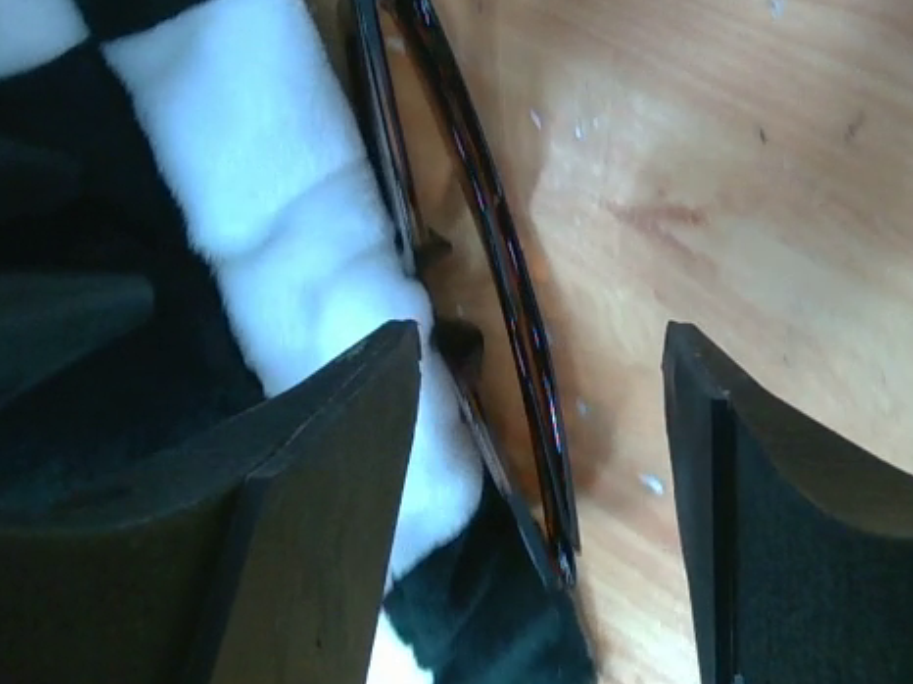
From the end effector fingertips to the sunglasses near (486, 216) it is 6.2 cm.
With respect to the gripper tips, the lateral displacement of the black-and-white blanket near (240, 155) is 6.4 cm to the left.
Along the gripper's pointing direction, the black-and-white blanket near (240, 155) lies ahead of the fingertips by 4.4 cm.
